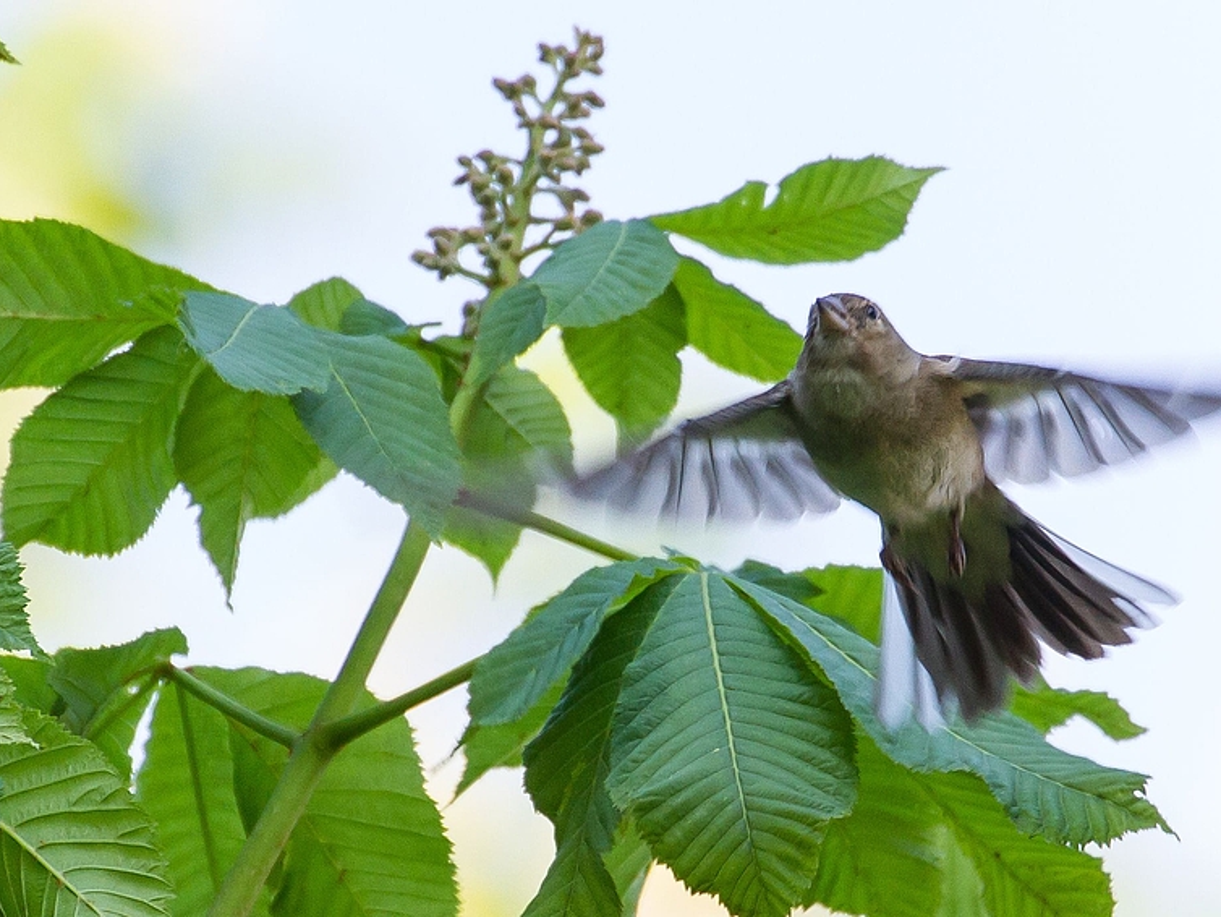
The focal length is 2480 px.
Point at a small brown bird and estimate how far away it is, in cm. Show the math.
Location: (927, 493)
Edge pixels: (674, 430), (1174, 600)
Span in pixels = √((1174 − 674)² + (600 − 430)²) = 528 px
Actual span ≈ 17.9 cm
Distance from the camera = focal length × actual span ÷ span in pixels = 2480 × 17.9 ÷ 528 = 84.1 cm
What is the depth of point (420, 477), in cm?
67.7
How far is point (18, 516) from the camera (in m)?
0.730
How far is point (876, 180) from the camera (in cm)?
77.9
